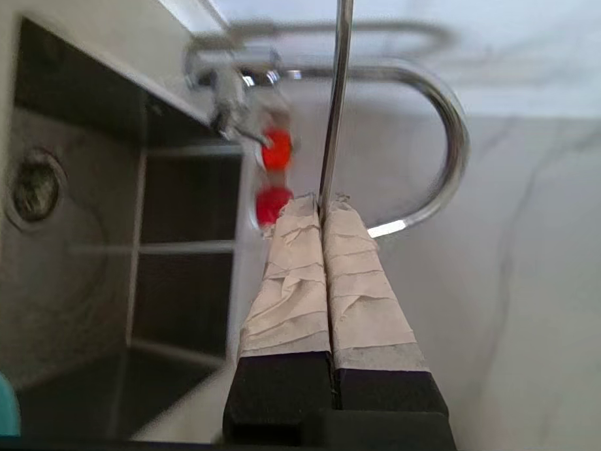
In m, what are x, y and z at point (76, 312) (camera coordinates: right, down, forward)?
(-0.379, 0.148, 0.694)

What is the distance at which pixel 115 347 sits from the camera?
78.9 centimetres

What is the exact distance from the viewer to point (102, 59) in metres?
0.40

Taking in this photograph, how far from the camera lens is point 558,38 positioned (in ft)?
1.72

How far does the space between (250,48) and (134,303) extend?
0.55 m

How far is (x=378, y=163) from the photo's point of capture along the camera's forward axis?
0.89 m

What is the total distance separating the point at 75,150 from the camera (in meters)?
0.68

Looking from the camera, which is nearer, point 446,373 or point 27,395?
point 27,395

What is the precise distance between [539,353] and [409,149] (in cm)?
45.2

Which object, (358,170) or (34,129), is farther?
(358,170)

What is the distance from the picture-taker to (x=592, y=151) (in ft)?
2.64

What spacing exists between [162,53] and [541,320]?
0.78 meters

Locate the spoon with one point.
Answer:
(336, 99)

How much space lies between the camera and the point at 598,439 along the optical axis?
77.0 cm

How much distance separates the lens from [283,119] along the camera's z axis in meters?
0.92

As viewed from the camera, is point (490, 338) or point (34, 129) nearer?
point (34, 129)

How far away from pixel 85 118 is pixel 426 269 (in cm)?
65.8

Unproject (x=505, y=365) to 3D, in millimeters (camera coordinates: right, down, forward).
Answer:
(380, 260, 807)
